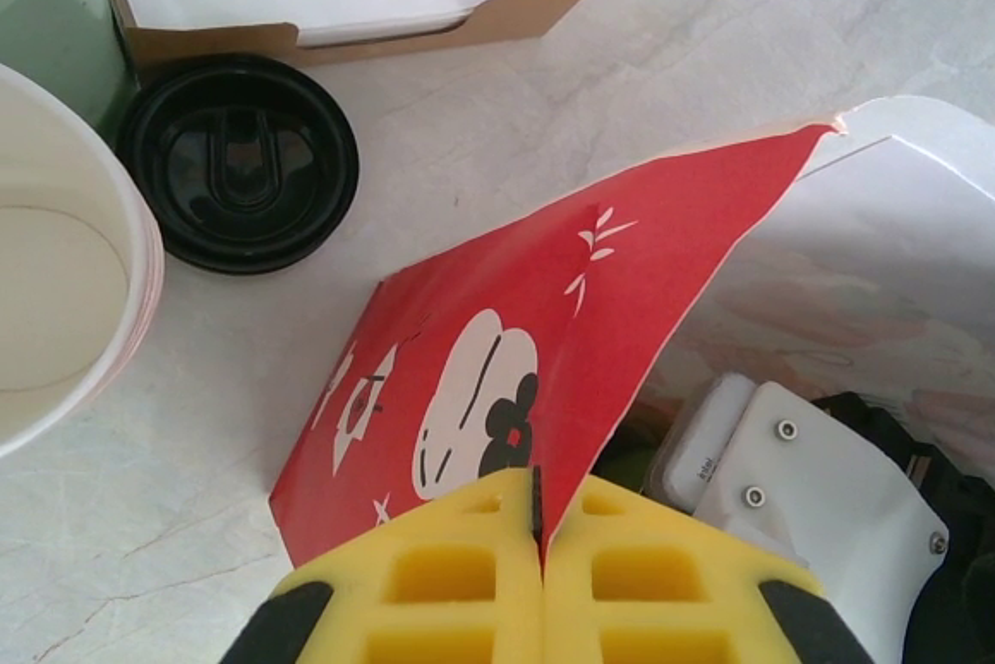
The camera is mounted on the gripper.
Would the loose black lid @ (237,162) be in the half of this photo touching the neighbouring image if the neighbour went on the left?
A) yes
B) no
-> A)
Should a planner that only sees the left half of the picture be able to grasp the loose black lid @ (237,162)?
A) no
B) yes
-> B)
